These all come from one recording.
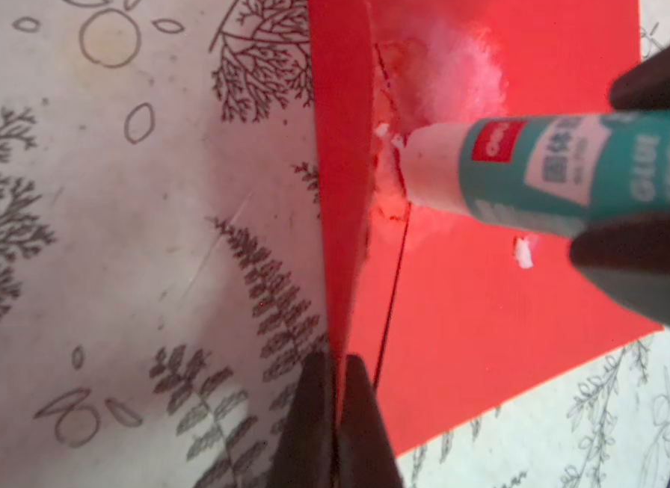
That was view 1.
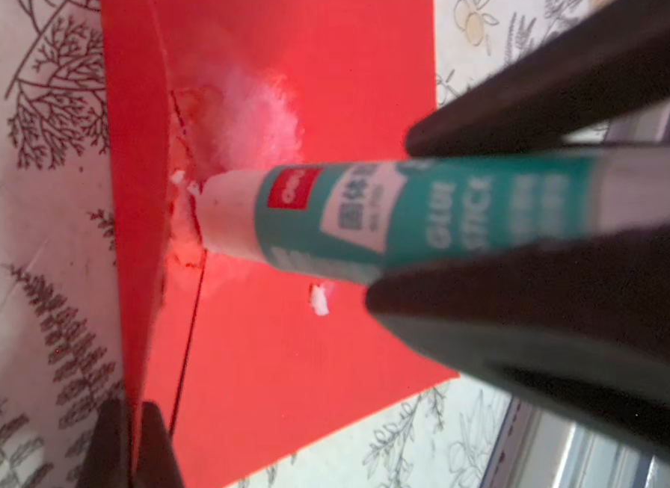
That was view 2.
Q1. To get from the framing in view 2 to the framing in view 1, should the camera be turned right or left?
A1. left

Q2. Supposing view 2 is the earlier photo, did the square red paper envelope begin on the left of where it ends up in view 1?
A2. yes

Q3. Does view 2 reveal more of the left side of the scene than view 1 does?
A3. no

